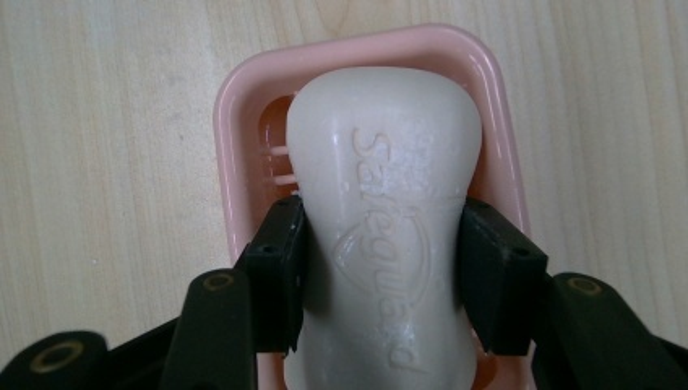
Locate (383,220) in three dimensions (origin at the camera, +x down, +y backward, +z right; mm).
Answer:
(5, -69, 8)

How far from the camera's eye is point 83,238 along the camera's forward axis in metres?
0.14

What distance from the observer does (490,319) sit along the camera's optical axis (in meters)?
0.07

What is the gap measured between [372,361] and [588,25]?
14.0cm

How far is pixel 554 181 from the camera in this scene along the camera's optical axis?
12.9cm

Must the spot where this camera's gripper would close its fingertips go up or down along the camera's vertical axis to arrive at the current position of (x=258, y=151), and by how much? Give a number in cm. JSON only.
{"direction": "up", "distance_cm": 1.9}

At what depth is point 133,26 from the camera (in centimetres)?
13.8

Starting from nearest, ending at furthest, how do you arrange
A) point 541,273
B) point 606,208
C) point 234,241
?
point 541,273 → point 234,241 → point 606,208

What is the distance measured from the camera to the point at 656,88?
0.416ft

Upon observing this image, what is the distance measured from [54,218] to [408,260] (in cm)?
14.6

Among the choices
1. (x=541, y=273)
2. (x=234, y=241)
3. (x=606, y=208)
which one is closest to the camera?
(x=541, y=273)

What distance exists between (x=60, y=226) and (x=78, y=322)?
39mm

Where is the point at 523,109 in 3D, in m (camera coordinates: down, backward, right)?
(-0.031, -0.129, 0.066)

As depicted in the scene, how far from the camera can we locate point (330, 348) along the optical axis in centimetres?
7.2

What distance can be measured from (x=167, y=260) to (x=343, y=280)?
0.310ft

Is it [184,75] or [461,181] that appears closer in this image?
[461,181]

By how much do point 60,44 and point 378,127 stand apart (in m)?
0.15

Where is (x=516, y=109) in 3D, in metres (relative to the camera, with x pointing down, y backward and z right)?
(-0.031, -0.129, 0.064)

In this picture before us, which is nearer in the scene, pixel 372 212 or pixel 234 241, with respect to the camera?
pixel 372 212

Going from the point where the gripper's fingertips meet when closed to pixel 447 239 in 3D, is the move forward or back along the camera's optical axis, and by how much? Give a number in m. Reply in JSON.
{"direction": "back", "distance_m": 0.040}

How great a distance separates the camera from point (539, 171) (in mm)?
129

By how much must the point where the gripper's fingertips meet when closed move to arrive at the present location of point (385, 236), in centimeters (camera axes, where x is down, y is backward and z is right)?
(0.2, 4.3, -0.1)

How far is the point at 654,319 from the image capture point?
12.7 cm

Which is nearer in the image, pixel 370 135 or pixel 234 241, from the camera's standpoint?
pixel 370 135

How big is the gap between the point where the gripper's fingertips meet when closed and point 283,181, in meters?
0.03

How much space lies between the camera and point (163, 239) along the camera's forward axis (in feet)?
0.45
